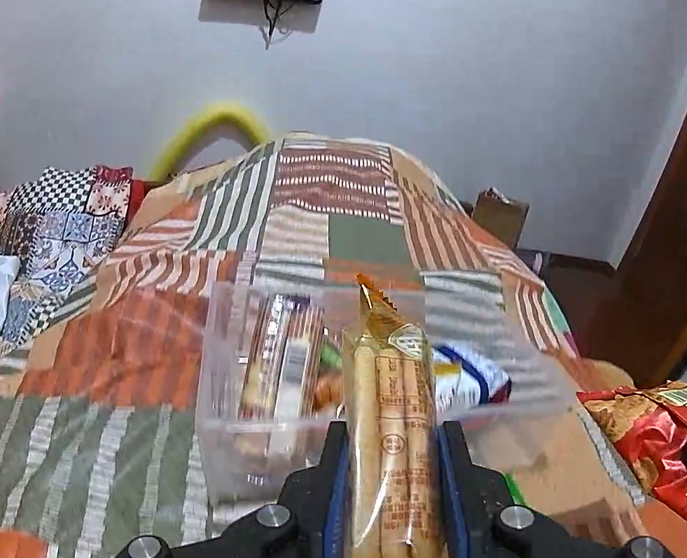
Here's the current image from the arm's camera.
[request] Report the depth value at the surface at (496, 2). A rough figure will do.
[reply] 54 in.
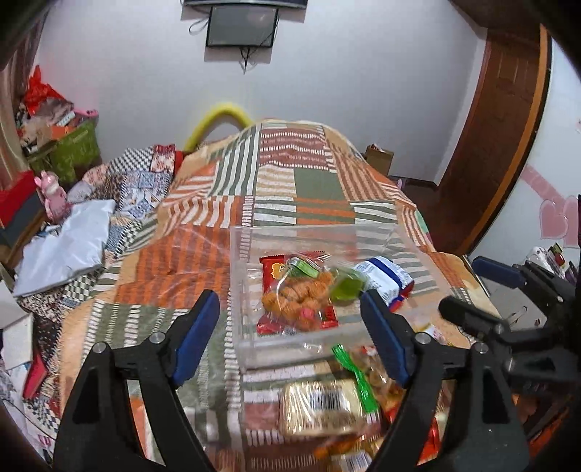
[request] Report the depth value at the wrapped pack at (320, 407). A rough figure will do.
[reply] 6 in.
